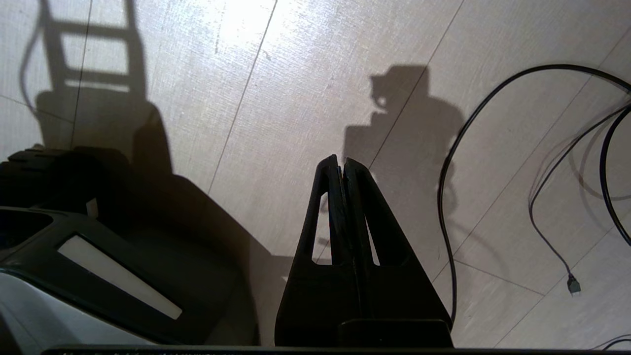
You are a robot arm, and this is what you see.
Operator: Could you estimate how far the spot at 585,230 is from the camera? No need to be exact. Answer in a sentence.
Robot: In camera coordinates, the spot at 585,230 has a depth of 515mm.
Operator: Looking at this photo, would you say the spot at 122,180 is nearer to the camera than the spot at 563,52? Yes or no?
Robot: No
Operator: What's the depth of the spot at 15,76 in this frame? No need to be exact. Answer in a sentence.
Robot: The depth at the spot at 15,76 is 401mm.
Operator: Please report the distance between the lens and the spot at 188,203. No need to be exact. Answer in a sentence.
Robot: The camera's distance to the spot at 188,203 comes out to 482mm.
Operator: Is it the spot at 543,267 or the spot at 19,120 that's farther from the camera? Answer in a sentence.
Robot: Given the spot at 543,267 and the spot at 19,120, the farther one from the lens is the spot at 543,267.
